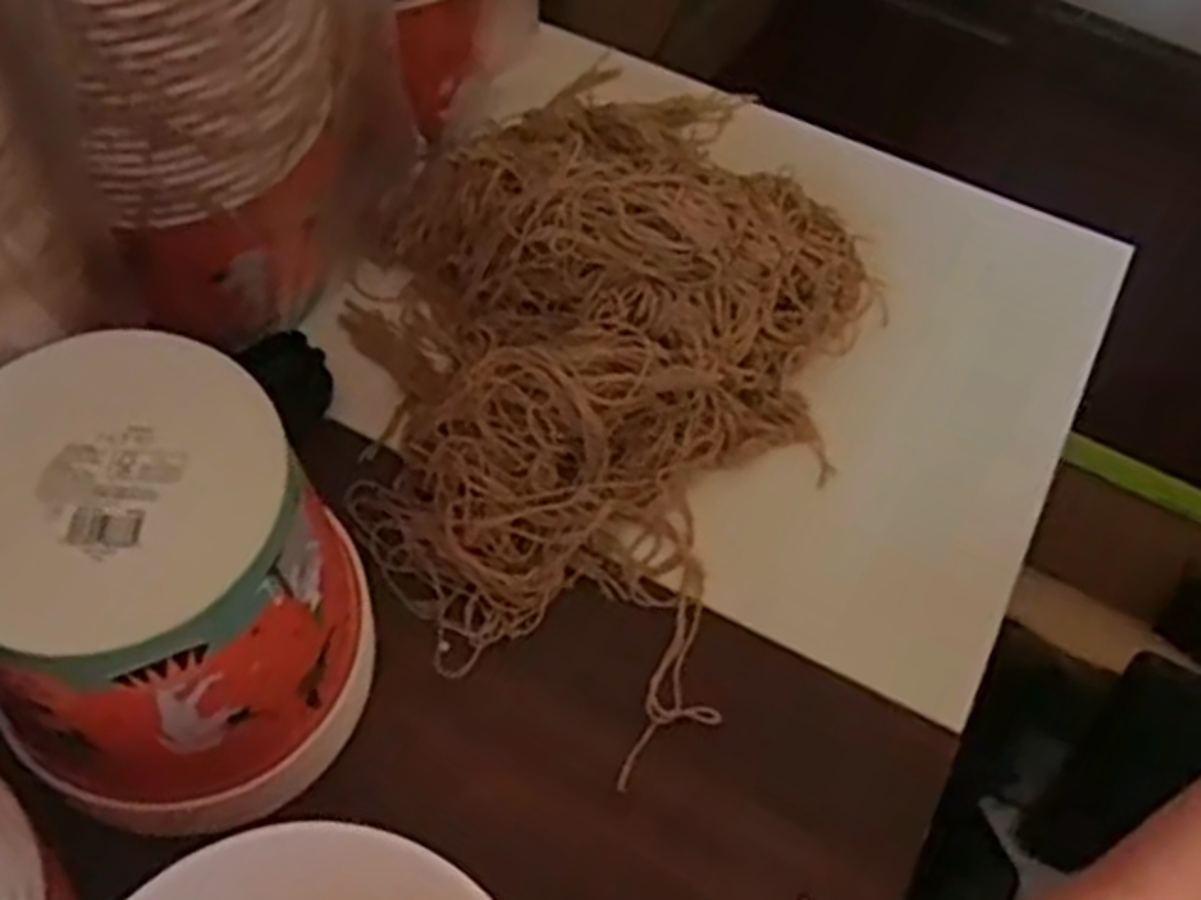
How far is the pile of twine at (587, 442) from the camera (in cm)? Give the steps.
Opposite edges: (722, 93), (457, 676)
Physical size ≈ 33.7 cm
Apparent size = √((722 − 457)² + (676 − 93)²) = 640 px
Focal length ≈ 1160 px
Distance from the camera = focal length × physical size ÷ apparent size = 1160 × 33.7 ÷ 640 = 61.1 cm
